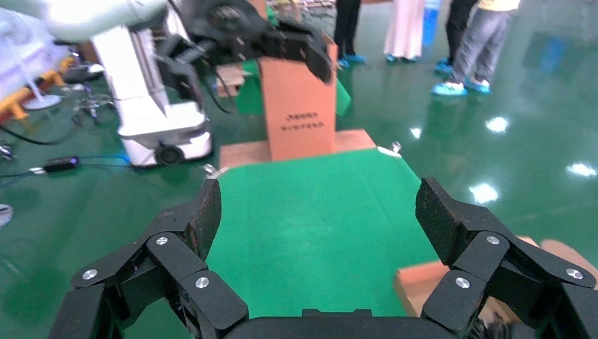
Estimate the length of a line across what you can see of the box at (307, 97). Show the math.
True size ~ 35.7 cm
Edges: (264, 102), (335, 94)
Size in the image = sqrt((335 - 264)**2 + (102 - 94)**2) = 71 px
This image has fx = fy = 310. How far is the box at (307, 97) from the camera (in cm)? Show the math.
Depth = focal length * true size / size in the image = 310 * 35.7 / 71 = 155.9 cm
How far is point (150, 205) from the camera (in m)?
1.677
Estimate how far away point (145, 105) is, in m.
1.770
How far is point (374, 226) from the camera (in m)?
0.728
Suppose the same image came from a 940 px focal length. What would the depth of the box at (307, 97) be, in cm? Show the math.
Depth = focal length * true size / size in the image = 940 * 35.7 / 71 = 472.6 cm
